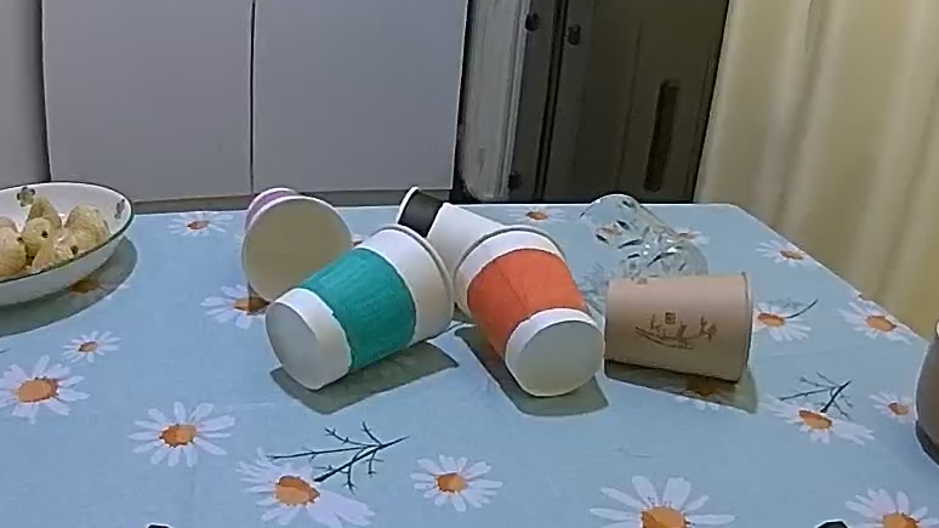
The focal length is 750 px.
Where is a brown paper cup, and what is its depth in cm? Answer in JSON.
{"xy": [661, 321], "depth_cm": 43.7}
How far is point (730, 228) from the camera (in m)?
0.726
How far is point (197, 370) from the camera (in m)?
0.414
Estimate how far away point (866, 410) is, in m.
0.449
